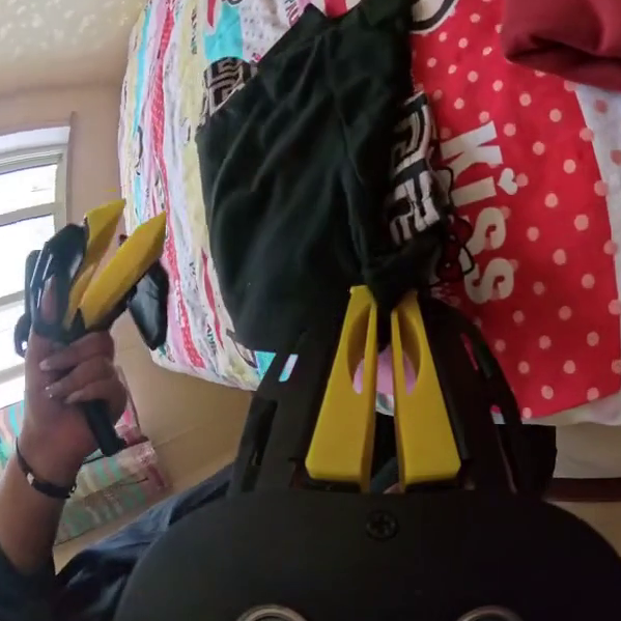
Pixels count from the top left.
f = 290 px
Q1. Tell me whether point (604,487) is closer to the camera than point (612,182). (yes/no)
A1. no

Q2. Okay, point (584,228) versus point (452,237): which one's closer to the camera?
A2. point (584,228)

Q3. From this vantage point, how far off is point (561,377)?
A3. around 4.4 inches

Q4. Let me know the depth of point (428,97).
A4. around 5.7 inches

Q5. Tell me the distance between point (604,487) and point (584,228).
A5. around 40.5 inches

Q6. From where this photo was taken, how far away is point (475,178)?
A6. around 5.3 inches

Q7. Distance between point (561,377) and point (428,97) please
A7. around 7.5 inches

